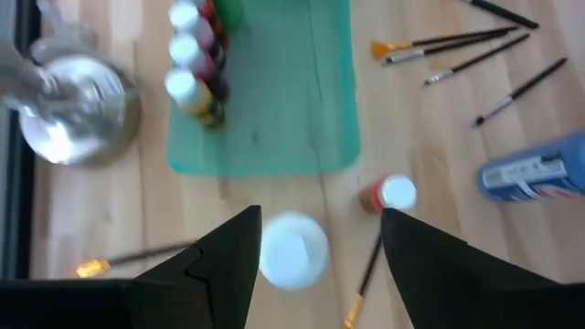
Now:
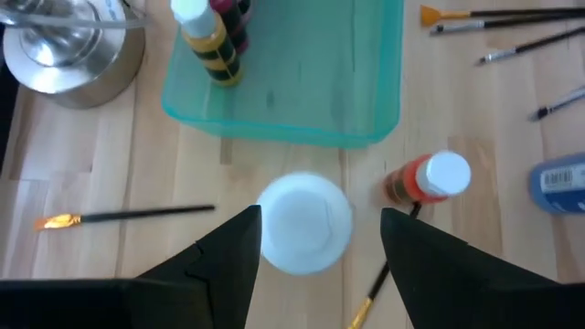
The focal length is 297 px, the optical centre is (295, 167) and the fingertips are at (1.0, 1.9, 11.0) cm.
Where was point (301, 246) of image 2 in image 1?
[290, 267]
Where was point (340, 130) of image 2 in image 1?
[317, 158]
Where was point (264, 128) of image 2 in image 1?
[254, 167]
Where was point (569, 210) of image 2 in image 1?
[507, 201]
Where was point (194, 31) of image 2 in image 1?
[186, 102]
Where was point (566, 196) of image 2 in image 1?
[502, 191]
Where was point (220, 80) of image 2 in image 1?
[211, 129]
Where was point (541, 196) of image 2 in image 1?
[486, 191]
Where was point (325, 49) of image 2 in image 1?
[296, 91]
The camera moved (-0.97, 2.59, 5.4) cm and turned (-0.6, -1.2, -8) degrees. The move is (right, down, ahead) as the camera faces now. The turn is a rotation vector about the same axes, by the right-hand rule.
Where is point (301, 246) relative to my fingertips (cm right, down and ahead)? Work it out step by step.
Match in image 1: (290, 267)
Lens distortion: small
Without the rotation = (290, 267) rotated by (0.6, 1.2, 8) degrees = (283, 262)
Disparity in x = 283 − 301 = -18 px
Pixels from centre = 283 − 295 = -12 px
Depth = (focal length × move right − pixels from centre × move ahead) / disparity = (297 × (-0.97) − (-12) × 5.4) / (-18) = (-288.09 − (-64.8)) / (-18) = -223.29 / (-18) = 12.4 cm
Right of the camera = (x − centre x) × depth / focal length = (301 − 295) × 12.4 / 297 = 0.3 cm
Down from the camera = (y − centre y) × depth / focal length = (246 − 167) × 12.4 / 297 = 3.3 cm
Offset = (right, down, depth) − fingertips = (0.3, 3.3, 12.4) − (1.0, 1.9, 11.0) = (-0.7, 1.4, 1.4) cm
Would the fingertips close on that exact spot? maybe
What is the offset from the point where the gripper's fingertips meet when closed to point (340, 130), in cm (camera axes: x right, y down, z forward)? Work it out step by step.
Match in image 1: (317, 158)
Lens distortion: small
Without the rotation = (317, 158) rotated by (0.6, 1.2, 8) degrees = (325, 158)
Disparity in y = 158 − 130 = 28 px
Pixels from centre = 158 − 167 = -9 px
Depth = (focal length × move down − pixels from centre × move ahead) / disparity = (297 × 2.59 − (-9) × 5.4) / 28 = (769.23 − (-48.6)) / 28 = 817.83 / 28 = 29.2 cm
Right of the camera = (x − centre x) × depth / focal length = (340 − 295) × 29.2 / 297 = 4.4 cm
Down from the camera = (y − centre y) × depth / focal length = (130 − 167) × 29.2 / 297 = -3.6 cm
Offset = (right, down, depth) − fingertips = (4.4, -3.6, 29.2) − (1.0, 1.9, 11.0) = (3.4, -5.5, 18.2) cm
Would the fingertips close on that exact spot? no
